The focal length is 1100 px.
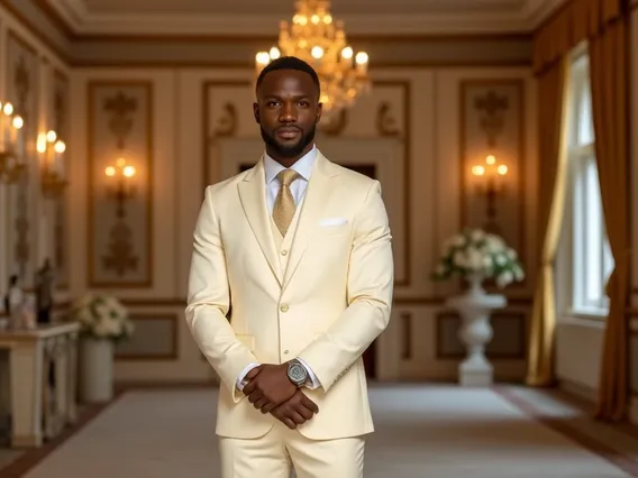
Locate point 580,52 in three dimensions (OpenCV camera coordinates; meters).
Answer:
(2.24, -1.61, 9.53)

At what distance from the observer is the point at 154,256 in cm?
1077

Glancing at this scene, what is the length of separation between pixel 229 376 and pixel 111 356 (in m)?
7.30

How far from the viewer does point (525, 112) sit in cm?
1086

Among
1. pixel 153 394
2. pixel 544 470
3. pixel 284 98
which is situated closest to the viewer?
pixel 284 98

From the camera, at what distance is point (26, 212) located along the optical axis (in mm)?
8829

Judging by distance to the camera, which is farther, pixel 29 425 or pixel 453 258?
pixel 453 258

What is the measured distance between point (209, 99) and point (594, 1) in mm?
3913

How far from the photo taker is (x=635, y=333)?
779 cm

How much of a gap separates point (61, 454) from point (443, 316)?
5221mm

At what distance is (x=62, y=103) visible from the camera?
10320 millimetres

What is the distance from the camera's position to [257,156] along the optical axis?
35.5ft

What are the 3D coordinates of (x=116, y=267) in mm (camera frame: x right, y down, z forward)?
(-1977, 279, 10728)

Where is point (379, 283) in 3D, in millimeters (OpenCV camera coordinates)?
(130, 96, 2400)

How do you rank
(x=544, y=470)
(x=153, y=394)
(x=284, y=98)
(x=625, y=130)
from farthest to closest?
(x=153, y=394) > (x=625, y=130) > (x=544, y=470) > (x=284, y=98)

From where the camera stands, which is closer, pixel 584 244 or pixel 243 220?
pixel 243 220

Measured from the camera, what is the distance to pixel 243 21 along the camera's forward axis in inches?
417

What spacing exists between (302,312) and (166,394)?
24.3 ft

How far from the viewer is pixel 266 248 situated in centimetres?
241

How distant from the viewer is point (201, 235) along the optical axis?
8.08ft

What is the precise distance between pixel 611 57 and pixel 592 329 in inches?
86.0

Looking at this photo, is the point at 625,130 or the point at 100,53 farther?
the point at 100,53

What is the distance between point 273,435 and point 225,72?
873 cm
